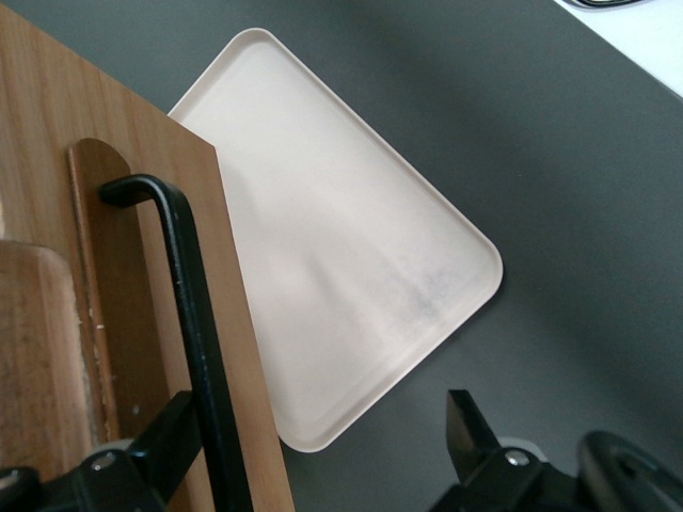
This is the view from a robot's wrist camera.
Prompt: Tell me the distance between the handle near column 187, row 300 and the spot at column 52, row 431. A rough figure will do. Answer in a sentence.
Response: As the crow flies, the handle near column 187, row 300 to the spot at column 52, row 431 is 55 millimetres.

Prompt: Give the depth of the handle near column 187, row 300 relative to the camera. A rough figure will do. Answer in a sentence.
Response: From the viewpoint of this photo, the handle near column 187, row 300 is 143 millimetres away.

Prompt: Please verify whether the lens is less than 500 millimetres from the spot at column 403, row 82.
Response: Yes

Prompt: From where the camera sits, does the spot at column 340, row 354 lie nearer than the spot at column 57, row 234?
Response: No

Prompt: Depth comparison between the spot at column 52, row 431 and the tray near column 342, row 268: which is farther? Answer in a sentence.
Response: Of the spot at column 52, row 431 and the tray near column 342, row 268, the one sitting further away is the tray near column 342, row 268.

